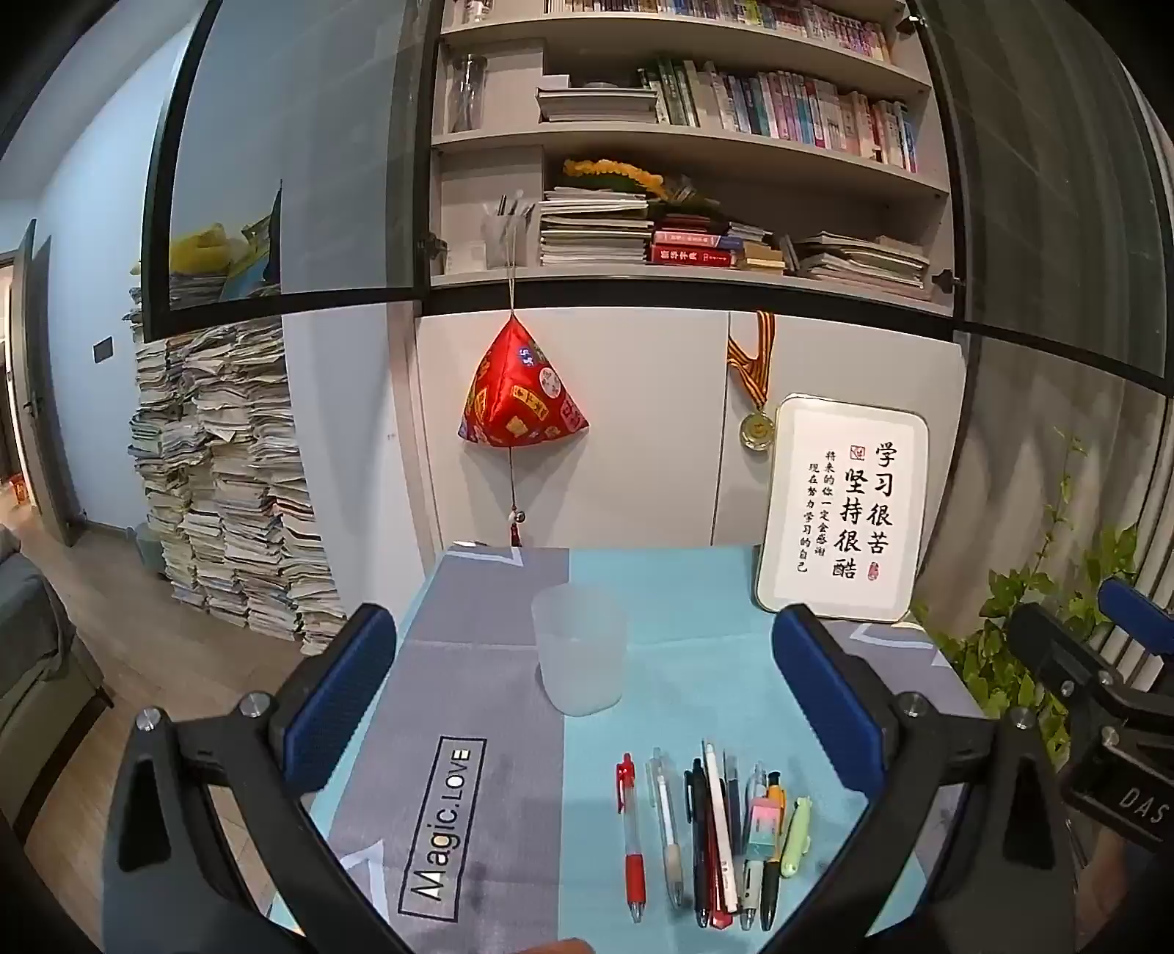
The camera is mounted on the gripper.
- Which one is more distant from the lens: the frosted translucent plastic cup or the red ornament at pixel 519,405?
A) the red ornament
B) the frosted translucent plastic cup
- A
- Looking at the frosted translucent plastic cup, how wide is it?
A) 6.8 centimeters
B) 4.3 centimeters
- A
- Estimate the camera's range to the long white pen at pixel 706,746.
A) 29.6 centimeters
B) 18.5 centimeters
- A
